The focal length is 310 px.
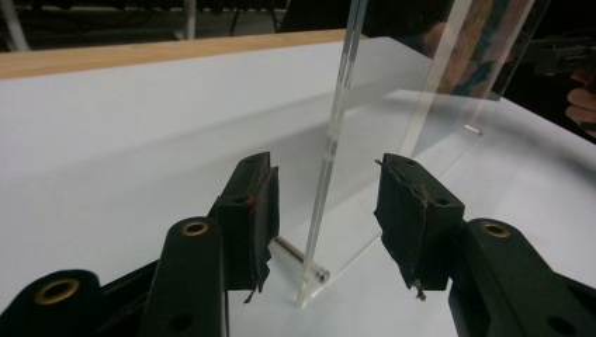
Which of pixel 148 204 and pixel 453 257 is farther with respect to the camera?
pixel 148 204

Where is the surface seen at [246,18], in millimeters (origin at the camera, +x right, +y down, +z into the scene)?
(-369, -1077, 2181)

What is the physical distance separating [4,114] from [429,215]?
0.940 feet

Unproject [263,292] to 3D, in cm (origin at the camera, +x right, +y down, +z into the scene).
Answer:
(-1.9, 7.0, 17.1)

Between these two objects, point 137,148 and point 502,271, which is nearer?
point 502,271

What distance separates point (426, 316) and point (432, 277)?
0.437 feet

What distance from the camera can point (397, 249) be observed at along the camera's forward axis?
87 millimetres

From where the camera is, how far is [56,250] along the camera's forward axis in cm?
15.9

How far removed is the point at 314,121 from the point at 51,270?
23.9 cm

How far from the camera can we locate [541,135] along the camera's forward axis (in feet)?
1.52

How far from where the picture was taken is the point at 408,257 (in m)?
0.08

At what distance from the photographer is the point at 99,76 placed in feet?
0.92

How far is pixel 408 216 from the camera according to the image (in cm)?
8.0

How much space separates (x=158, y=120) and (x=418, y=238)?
0.787ft

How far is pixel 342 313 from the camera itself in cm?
17.3

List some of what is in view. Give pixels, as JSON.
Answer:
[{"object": "small metal support pin", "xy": [298, 257]}]

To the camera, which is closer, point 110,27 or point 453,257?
point 453,257

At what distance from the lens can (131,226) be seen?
179 mm
